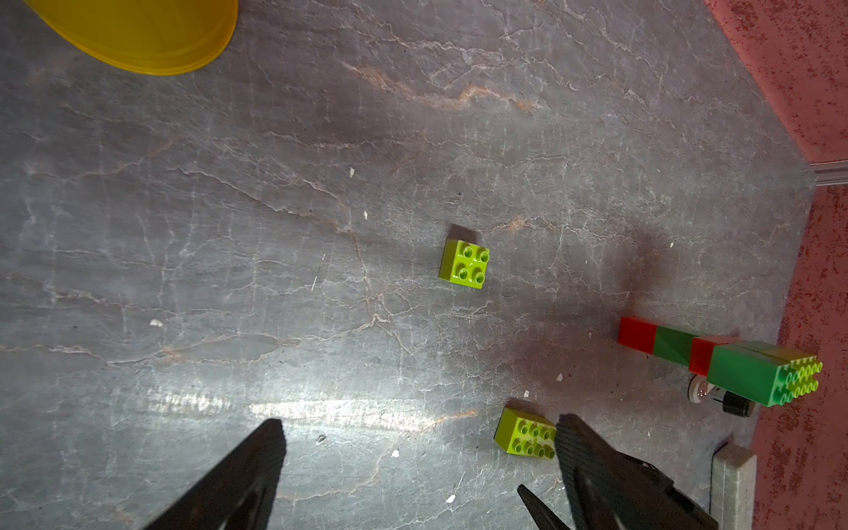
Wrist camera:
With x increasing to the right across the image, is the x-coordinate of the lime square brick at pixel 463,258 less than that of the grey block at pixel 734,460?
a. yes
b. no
a. yes
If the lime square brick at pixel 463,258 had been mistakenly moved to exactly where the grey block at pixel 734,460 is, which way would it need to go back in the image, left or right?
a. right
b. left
b. left
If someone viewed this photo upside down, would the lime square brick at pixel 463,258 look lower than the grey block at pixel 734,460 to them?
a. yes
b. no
a. yes
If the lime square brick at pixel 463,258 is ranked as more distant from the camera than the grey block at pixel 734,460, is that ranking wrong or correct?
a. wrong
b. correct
a. wrong
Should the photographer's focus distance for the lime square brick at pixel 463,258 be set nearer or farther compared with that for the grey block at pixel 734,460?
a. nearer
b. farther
a. nearer
